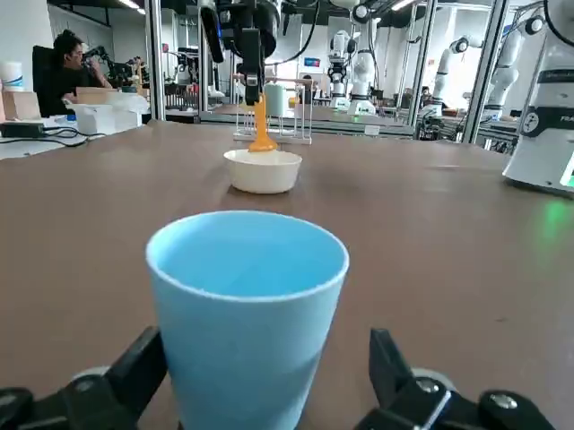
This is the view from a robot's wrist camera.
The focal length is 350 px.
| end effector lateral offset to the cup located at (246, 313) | 4 mm left. |
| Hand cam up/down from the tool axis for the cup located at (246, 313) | Up. |
